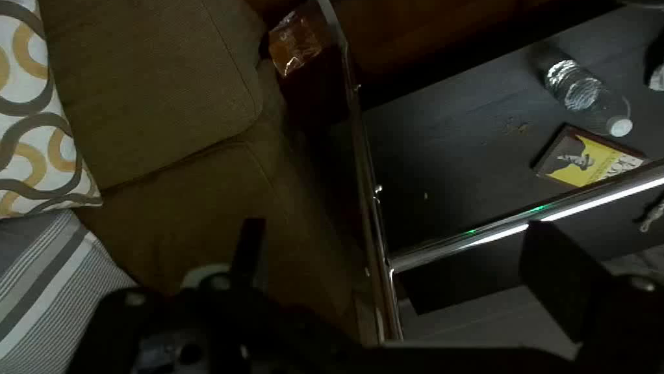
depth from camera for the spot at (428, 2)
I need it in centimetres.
118.1
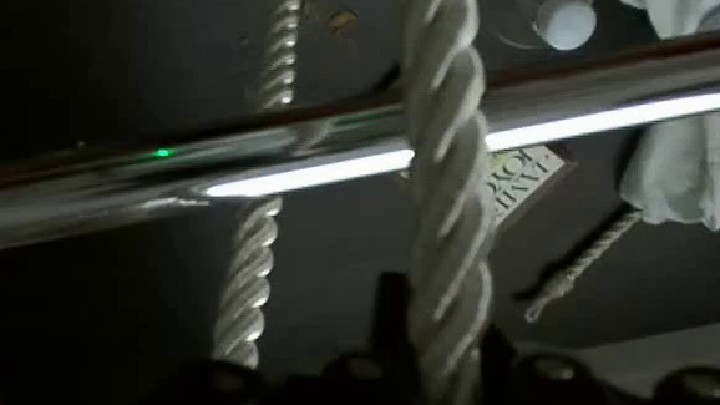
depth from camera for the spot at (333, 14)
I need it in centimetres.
67.8
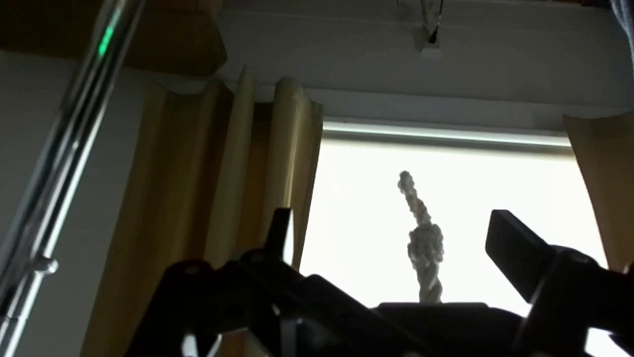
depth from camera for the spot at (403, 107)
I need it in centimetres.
132.4
